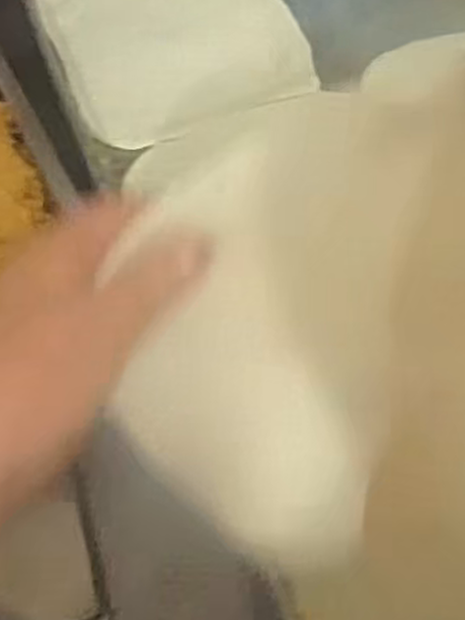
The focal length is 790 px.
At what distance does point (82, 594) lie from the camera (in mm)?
548

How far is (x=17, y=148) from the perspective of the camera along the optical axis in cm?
54.5

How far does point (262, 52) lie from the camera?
22.80 inches

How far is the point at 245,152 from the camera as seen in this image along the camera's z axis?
0.291m

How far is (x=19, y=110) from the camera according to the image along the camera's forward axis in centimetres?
55.0

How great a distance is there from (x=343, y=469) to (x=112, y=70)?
36.3 centimetres

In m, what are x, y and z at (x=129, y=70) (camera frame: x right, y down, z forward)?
(-0.077, -0.179, 0.576)

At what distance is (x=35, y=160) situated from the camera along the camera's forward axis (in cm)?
54.3

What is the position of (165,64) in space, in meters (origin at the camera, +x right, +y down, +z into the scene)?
(-0.051, -0.185, 0.579)

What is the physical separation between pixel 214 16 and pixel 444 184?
37.3cm

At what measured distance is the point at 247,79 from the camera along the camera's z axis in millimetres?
570

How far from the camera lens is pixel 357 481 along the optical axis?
0.340 metres

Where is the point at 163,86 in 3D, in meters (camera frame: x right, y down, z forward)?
(-0.052, -0.165, 0.570)

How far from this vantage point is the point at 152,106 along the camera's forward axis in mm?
564
